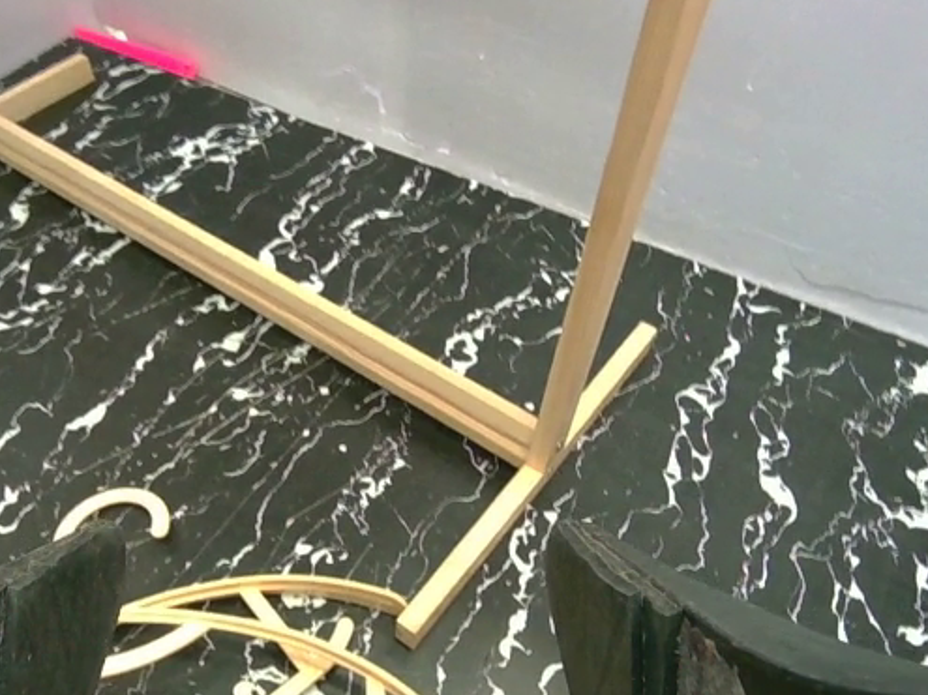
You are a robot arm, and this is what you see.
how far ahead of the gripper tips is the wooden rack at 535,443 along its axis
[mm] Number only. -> 183
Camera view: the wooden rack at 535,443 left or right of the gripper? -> right
